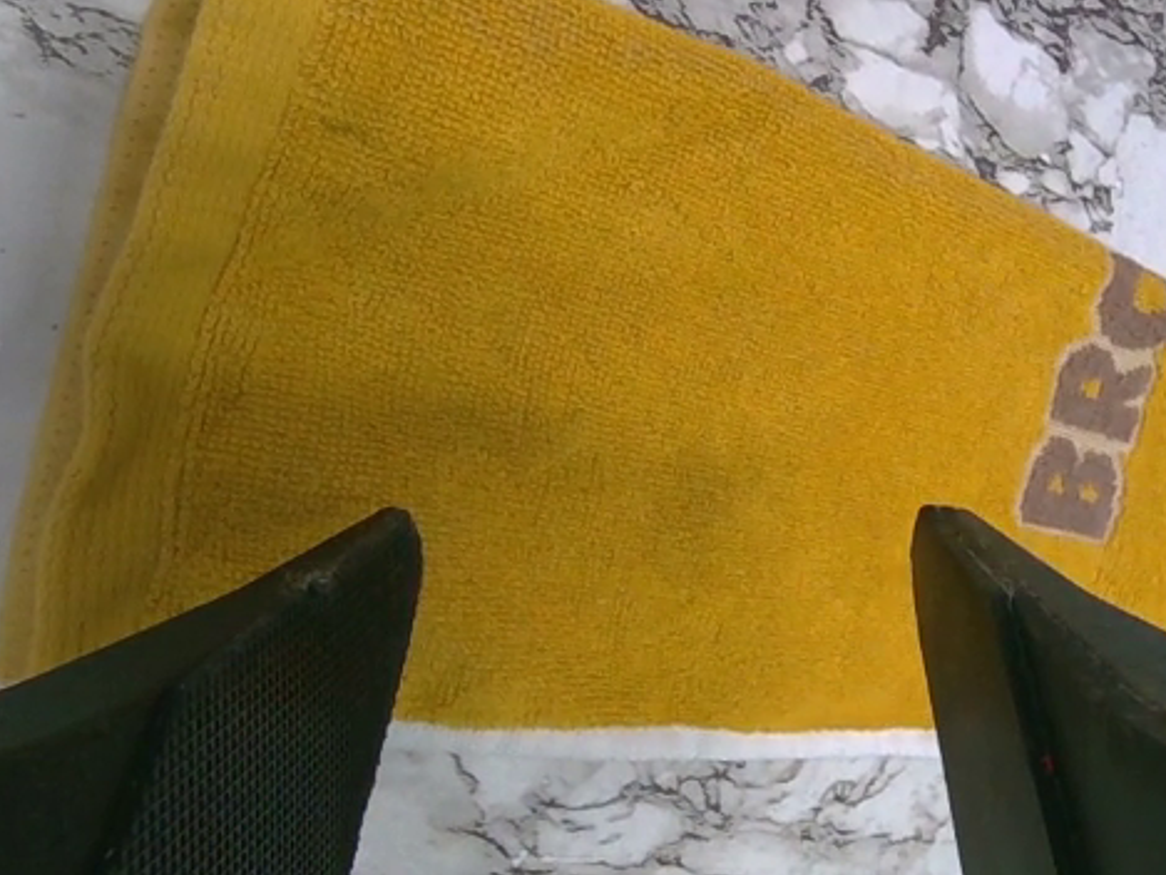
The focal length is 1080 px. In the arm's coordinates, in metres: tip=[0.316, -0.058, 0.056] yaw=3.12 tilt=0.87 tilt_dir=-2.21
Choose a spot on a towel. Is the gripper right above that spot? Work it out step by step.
Towel: pixel (525, 284)
Where the gripper would land: (536, 467)
Offset right in the picture ≈ -0.002 m
Offset up in the picture ≈ 0.031 m
Picture right, in the arm's axes = (cos(yaw), sin(yaw)) = (cos(3.12), sin(3.12)) = (-1.000, 0.022)
Picture up, in the arm's axes = (-sin(yaw), cos(yaw)) = (-0.022, -1.000)
Move = offset right × picture right + offset up × picture up = -0.002 × (-1.000, 0.022) + 0.031 × (-0.022, -1.000) = (0.001, -0.031) m
Target = tip + move = (0.316, -0.058) + (0.001, -0.031) = (0.317, -0.089) m
Distance to move = √(0.001² + (-0.031)²) = 0.031 m
Lined up (within 0.02 m)? 0.031 ≥ 0.02, so no
